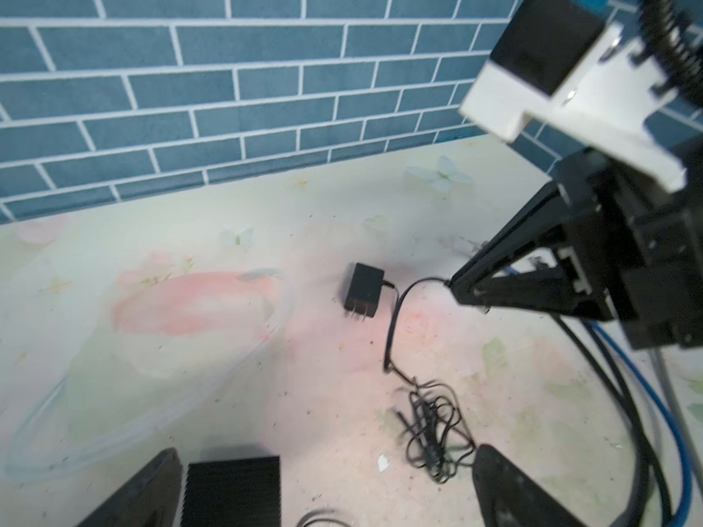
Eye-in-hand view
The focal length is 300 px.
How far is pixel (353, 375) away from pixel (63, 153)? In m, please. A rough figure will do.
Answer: 0.43
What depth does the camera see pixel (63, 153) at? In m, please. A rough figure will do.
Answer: 0.34
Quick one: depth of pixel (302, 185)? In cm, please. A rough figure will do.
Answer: 47
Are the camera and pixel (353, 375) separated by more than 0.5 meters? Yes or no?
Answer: No.
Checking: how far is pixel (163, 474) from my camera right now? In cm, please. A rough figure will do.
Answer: 7
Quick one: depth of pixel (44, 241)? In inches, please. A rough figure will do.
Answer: 13
